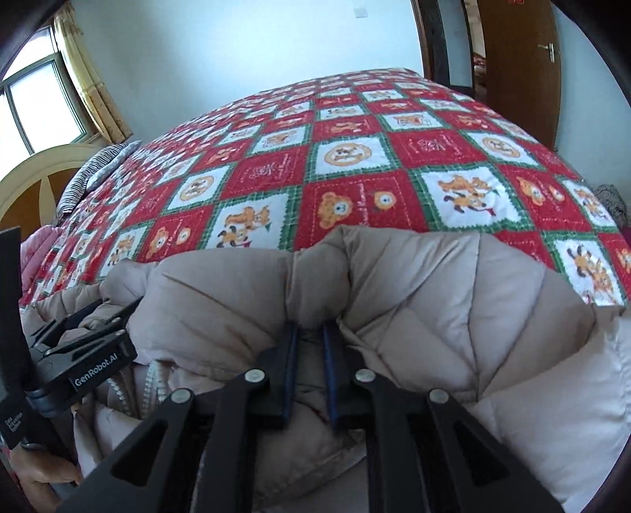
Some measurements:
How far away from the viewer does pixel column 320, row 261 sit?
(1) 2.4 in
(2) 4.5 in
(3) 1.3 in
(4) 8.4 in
(2) 4.5 in
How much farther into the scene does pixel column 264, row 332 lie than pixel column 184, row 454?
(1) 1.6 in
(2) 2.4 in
(2) 2.4 in
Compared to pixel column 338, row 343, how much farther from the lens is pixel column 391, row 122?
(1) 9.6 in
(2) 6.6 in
(2) 6.6 in
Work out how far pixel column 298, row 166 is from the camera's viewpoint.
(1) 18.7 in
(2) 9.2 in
(2) 9.2 in
